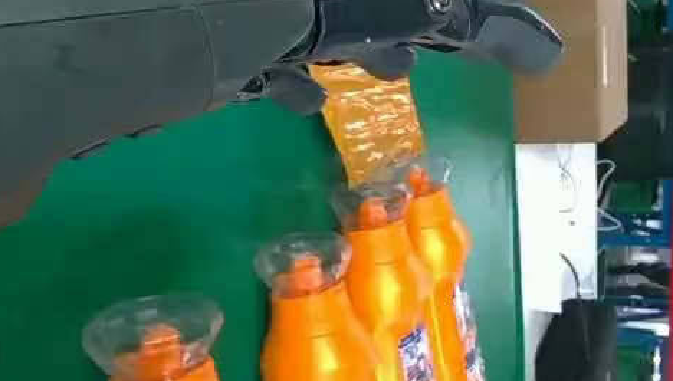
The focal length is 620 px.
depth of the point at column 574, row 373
35.4 inches
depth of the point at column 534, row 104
30.7 inches
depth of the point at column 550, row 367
35.9 inches
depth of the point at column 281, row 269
14.6 inches
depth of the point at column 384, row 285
16.6 inches
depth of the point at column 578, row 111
29.9 inches
